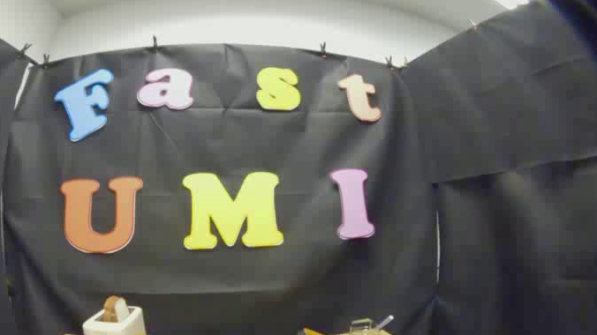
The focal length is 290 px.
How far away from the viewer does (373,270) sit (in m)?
1.051

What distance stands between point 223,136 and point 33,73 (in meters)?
1.060

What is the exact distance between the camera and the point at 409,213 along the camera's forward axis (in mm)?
1183

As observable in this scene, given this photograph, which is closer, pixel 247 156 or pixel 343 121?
pixel 247 156

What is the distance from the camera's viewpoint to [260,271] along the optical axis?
2.990 feet

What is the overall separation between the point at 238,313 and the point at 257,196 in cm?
47.4

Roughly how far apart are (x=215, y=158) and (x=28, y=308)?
989 mm

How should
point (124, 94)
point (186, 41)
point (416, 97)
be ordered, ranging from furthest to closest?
point (416, 97)
point (186, 41)
point (124, 94)

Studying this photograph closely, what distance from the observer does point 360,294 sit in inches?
39.42

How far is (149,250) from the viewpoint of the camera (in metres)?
0.822

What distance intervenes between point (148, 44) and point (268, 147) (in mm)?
845

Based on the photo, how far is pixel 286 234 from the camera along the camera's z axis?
3.251 ft

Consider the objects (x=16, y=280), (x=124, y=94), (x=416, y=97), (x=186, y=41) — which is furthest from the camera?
(x=416, y=97)

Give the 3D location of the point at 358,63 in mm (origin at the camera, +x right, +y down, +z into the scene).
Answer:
(351, -646, 1438)

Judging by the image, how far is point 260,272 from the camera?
2.978ft

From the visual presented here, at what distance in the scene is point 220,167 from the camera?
39.95 inches

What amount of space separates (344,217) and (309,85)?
670mm

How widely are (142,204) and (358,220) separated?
2.637 ft

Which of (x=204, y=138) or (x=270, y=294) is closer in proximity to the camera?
(x=270, y=294)

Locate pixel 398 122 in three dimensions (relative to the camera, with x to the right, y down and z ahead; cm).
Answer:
(49.5, -27.0, 134.9)

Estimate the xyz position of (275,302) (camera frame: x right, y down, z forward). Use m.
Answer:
(-0.061, 0.523, 0.884)

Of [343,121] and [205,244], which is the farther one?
[343,121]

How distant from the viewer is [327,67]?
135.6 cm
